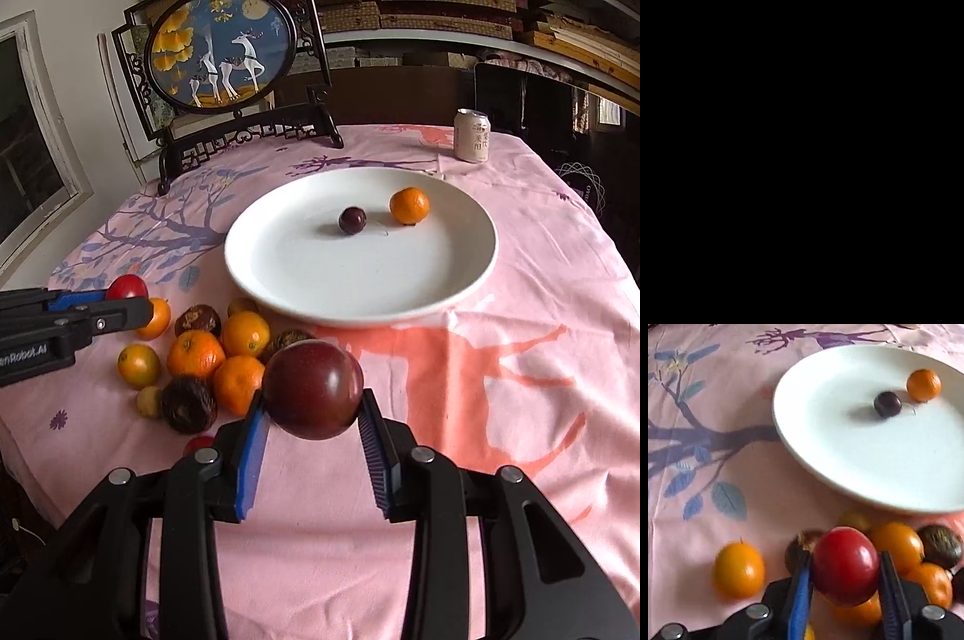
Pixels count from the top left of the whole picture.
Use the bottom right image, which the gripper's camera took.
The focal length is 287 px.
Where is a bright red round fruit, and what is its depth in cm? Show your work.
Pixel: (847, 565)
Edges: (844, 526), (847, 607)
Apparent span = √((847 − 844)² + (607 − 526)²) = 81 px
Physical span ≈ 3.2 cm
Depth = focal length × physical span ÷ apparent span = 287 × 3.2 ÷ 81 = 11.3 cm
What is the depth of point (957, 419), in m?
0.310
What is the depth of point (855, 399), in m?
0.307
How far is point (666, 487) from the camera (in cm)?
22.1
